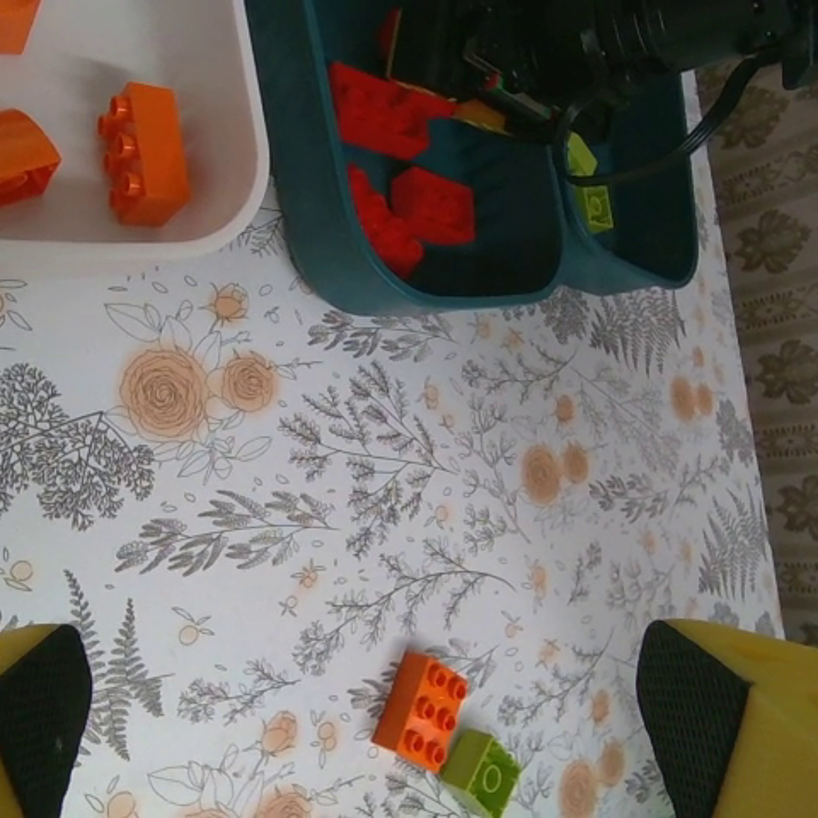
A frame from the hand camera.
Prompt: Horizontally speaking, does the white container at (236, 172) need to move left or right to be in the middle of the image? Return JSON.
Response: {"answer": "right"}

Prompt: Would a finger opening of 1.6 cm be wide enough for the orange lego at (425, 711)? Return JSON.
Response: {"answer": false}

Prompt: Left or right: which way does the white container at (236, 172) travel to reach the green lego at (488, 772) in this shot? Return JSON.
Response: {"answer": "right"}

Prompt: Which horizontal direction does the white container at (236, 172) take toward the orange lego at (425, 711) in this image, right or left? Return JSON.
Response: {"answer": "right"}

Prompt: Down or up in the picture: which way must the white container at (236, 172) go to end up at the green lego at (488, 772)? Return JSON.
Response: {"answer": "down"}

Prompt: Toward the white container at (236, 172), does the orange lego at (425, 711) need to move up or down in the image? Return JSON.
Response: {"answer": "up"}

